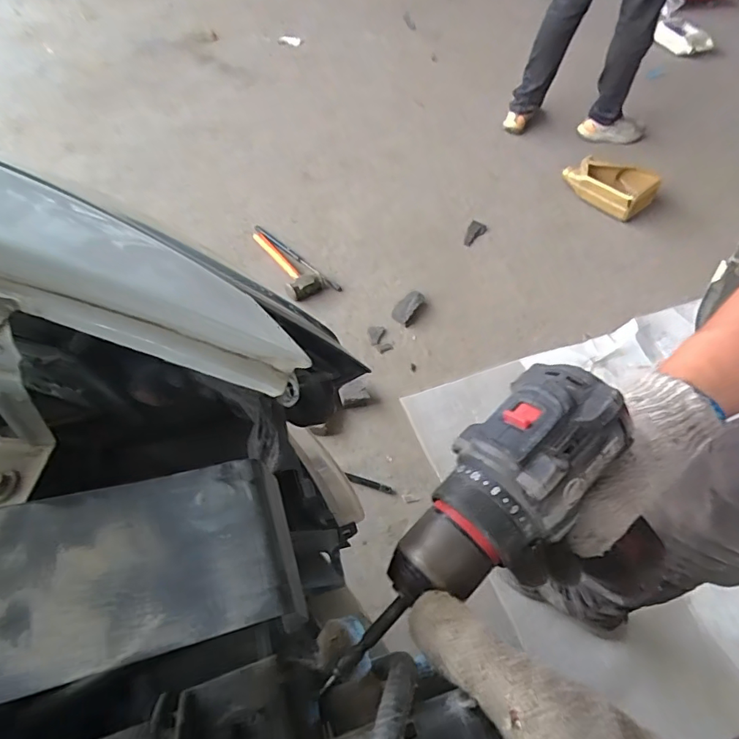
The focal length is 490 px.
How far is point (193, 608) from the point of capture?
0.528 feet

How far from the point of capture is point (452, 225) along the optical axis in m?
1.713

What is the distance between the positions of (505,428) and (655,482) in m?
0.093

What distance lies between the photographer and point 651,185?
1750mm

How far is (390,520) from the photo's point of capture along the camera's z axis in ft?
3.635

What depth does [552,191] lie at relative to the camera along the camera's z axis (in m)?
1.886

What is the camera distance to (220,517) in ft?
0.587

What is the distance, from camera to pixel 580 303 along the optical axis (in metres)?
1.530

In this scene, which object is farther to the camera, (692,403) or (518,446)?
(692,403)

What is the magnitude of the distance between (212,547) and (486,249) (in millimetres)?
1624

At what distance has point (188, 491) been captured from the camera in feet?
0.601

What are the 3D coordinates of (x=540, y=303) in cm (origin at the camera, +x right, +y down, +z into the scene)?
(53.4, -20.4, 153.0)

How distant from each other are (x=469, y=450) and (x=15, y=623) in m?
0.185

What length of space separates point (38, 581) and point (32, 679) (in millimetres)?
27

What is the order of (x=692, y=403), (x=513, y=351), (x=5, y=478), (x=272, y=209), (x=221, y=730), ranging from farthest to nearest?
1. (x=272, y=209)
2. (x=513, y=351)
3. (x=692, y=403)
4. (x=5, y=478)
5. (x=221, y=730)

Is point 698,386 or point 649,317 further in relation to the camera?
point 649,317

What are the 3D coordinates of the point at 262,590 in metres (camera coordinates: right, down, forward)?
(-0.036, 0.075, 0.167)

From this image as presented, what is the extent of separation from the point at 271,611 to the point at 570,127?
2.584 m

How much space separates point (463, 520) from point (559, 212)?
1845 mm

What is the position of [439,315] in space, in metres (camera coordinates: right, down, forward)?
(0.206, -0.160, 1.444)

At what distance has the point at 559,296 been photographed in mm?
1558

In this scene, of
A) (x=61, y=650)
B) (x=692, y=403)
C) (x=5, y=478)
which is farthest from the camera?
(x=692, y=403)

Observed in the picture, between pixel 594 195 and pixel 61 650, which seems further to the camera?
pixel 594 195
